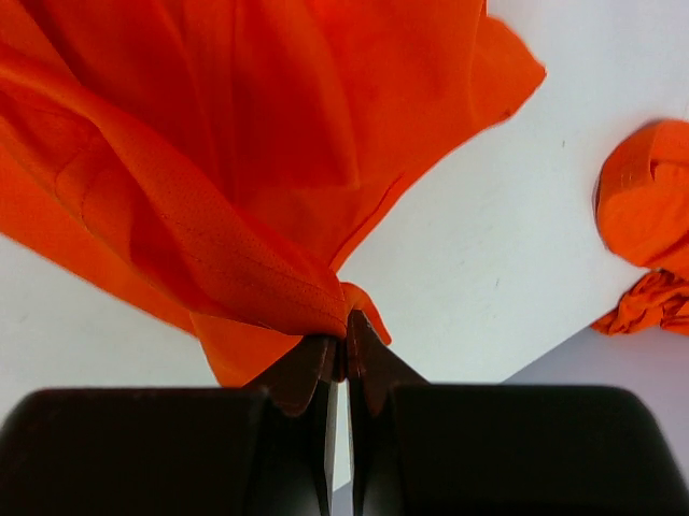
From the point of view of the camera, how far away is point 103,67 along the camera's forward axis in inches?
6.24

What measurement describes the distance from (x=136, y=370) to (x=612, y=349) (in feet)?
1.693

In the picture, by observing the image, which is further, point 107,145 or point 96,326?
point 96,326

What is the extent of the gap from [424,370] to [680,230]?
263mm

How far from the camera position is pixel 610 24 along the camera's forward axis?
0.236 m

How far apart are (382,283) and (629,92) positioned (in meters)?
0.205

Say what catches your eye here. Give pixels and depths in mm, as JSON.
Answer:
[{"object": "crumpled orange shirt", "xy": [646, 215], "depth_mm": 350}]

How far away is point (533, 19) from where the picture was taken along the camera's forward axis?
21.7 cm

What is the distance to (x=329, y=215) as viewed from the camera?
0.768 feet

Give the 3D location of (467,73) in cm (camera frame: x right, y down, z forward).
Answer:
(6.0, -8.7, 20.0)

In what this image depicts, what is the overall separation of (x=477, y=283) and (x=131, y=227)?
0.864 ft

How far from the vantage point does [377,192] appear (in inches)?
9.29

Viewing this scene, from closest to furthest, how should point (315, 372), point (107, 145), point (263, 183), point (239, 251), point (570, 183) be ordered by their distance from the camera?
point (315, 372), point (239, 251), point (107, 145), point (263, 183), point (570, 183)

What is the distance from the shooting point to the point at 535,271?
1.190ft

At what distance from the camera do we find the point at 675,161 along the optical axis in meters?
0.325

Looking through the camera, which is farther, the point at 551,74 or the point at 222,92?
the point at 551,74

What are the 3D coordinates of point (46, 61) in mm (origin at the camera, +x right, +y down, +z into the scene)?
(-104, -69, 149)

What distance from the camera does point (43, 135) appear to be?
0.156m
